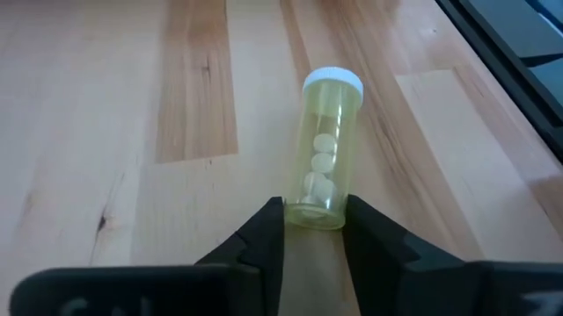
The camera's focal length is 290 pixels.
the yellow-green bottle @ <325, 150> z distance from camera: 111 mm.
the white cap @ <332, 74> z distance from camera: 115 mm.
gripper opening for the yellow-green bottle @ <325, 150>: 23 mm.
the yellow-green bottle @ <325, 150> tip-to-tip length: 65 mm.
